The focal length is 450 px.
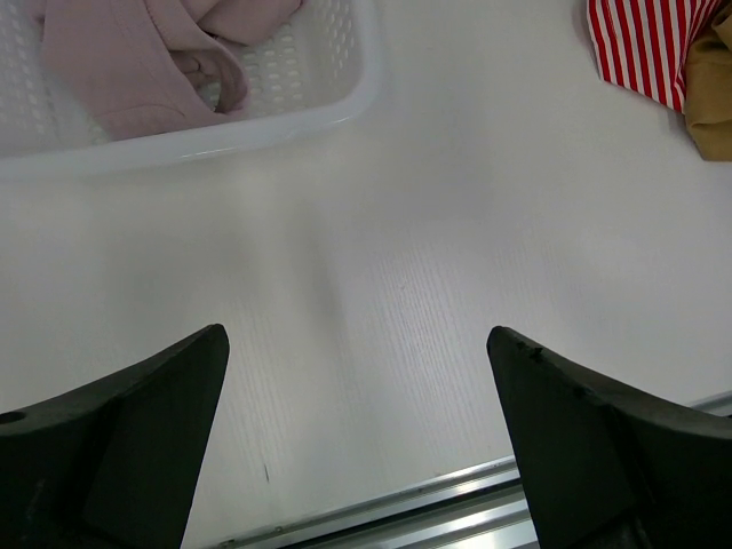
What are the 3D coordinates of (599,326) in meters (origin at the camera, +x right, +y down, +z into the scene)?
(0.201, 0.041, 0.384)

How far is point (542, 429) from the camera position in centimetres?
10.8

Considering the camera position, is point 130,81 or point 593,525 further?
point 130,81

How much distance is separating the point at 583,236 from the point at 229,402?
32.7 cm

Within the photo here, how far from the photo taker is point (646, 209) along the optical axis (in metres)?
0.39

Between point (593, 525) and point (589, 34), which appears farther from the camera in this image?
point (589, 34)

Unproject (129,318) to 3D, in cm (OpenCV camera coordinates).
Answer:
(-18.7, 3.1, 34.8)

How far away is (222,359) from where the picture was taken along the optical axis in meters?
0.14

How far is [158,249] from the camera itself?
34.9cm

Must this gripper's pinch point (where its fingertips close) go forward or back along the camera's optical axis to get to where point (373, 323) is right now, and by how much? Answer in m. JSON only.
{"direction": "forward", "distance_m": 0.216}

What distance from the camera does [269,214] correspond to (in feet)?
1.17

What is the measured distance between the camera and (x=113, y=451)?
0.264ft

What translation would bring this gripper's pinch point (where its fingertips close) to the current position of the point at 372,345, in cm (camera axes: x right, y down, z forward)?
(0.6, 3.6, 21.6)

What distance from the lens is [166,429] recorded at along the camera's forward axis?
102 millimetres

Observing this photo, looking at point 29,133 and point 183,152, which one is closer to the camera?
point 183,152

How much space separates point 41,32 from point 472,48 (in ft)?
1.09

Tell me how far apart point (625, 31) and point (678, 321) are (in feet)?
0.82

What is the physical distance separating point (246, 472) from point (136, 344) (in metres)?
0.14

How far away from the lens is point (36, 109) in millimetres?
317

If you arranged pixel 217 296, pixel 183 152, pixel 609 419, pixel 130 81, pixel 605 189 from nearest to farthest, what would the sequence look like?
pixel 609 419
pixel 183 152
pixel 130 81
pixel 217 296
pixel 605 189

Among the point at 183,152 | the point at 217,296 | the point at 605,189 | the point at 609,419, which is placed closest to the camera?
the point at 609,419

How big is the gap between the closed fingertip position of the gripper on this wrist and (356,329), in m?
0.22

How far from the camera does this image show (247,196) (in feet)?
1.17

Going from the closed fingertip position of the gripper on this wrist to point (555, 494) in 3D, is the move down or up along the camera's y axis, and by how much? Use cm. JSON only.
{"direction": "down", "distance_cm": 3.0}

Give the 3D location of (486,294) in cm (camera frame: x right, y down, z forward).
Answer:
(10.0, 1.3, 37.4)

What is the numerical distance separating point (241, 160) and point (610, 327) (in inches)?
13.43

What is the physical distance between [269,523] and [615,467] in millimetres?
351
